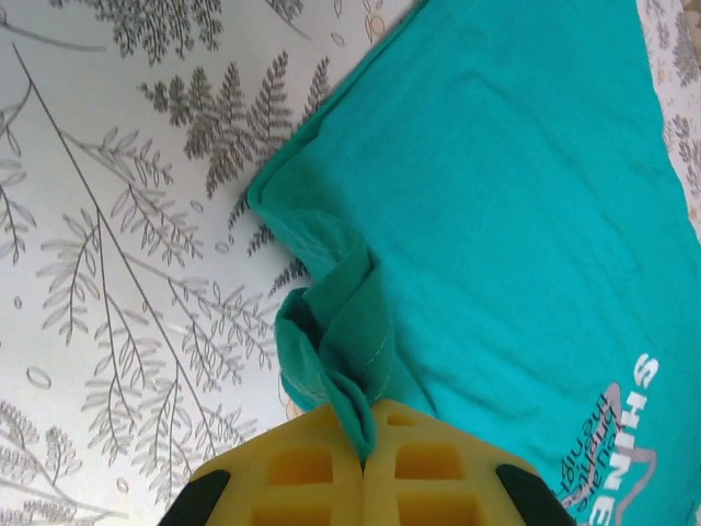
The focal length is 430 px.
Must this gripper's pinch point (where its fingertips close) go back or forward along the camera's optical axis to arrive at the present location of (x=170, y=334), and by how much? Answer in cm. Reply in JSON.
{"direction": "forward", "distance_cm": 5.5}

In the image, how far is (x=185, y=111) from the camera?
5.65 inches

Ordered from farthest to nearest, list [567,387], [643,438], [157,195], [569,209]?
1. [643,438]
2. [567,387]
3. [569,209]
4. [157,195]

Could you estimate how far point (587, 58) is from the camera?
261 mm

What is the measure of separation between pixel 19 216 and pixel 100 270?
0.03 m

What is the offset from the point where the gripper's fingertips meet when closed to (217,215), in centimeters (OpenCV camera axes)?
(-5.1, -5.2, 5.9)

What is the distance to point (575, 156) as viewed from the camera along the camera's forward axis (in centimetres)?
26.5

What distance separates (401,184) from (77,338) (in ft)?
0.46

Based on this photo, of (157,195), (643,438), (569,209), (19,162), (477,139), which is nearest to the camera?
(19,162)

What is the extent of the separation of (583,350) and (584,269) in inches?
2.27

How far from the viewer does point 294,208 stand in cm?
16.2

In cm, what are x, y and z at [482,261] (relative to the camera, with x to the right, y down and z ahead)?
(6.9, -0.1, 23.0)

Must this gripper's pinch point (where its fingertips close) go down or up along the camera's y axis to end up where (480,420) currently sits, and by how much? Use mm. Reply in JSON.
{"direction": "down", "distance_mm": 55}

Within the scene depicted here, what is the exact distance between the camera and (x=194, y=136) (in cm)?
14.6

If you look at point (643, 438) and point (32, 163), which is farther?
point (643, 438)

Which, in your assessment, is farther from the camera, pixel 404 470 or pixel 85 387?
pixel 85 387

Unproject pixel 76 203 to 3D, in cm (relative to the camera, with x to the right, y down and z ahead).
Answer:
(-8.5, -1.9, 13.0)

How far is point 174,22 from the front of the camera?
0.14 meters

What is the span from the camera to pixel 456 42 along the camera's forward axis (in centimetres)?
20.3

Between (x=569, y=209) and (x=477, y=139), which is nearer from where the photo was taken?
(x=477, y=139)

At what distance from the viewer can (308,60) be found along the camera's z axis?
165mm

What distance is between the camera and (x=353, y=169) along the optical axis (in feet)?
0.59

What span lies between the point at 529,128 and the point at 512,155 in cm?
2.1

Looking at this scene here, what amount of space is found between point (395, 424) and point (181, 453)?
11.1 cm

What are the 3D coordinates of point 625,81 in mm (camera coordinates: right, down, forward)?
(185, -124, 287)

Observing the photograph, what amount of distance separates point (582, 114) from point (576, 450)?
233mm

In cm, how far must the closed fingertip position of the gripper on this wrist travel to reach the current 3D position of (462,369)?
15.0
